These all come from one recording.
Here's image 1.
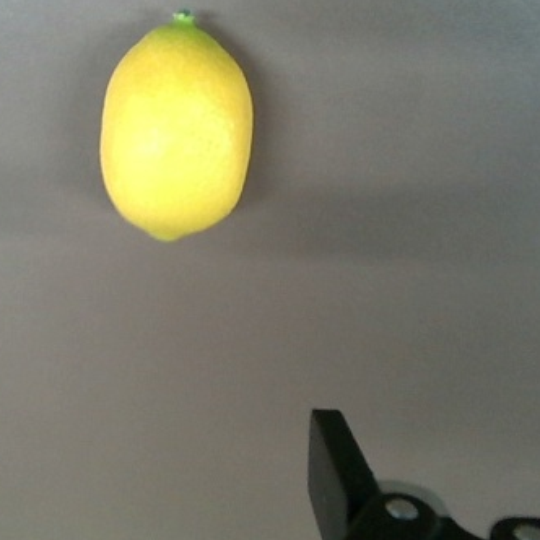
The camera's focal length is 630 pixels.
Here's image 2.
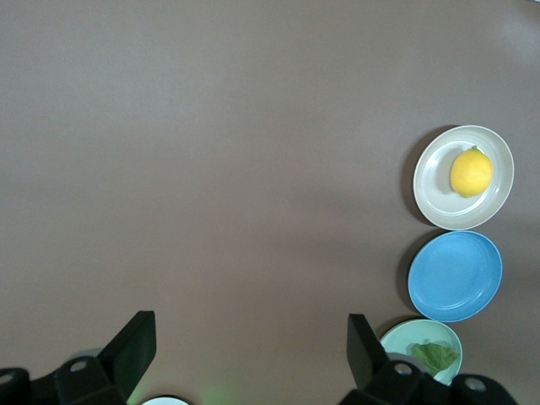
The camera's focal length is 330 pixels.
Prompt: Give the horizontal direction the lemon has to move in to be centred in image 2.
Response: left

